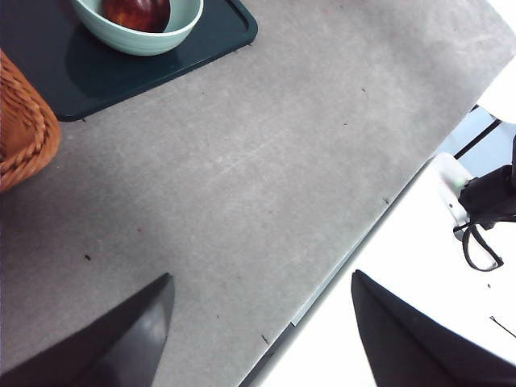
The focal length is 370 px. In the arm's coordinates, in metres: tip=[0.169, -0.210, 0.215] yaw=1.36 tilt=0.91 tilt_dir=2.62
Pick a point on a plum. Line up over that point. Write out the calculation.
Plum: at (138, 12)
Going straight down, the gripper lands at: (174, 345)
Error right in the picture ≈ -0.073 m
Error up in the picture ≈ 0.268 m
Picture right, in the arm's axes = (cos(yaw), sin(yaw)) = (cos(1.36), sin(1.36)) = (0.209, 0.978)
Picture up, in the arm's axes = (-sin(yaw), cos(yaw)) = (-0.978, 0.209)
Move = error right × picture right + error up × picture up = -0.073 × (0.209, 0.978) + 0.268 × (-0.978, 0.209) = (-0.277, -0.015) m
New position = tip + move = (0.169, -0.210) + (-0.277, -0.015) = (-0.108, -0.225) m
Distance to move = √((-0.277)² + (-0.015)²) = 0.277 m
Lined up already (within 0.02 m)? 0.277 ≥ 0.02, so no
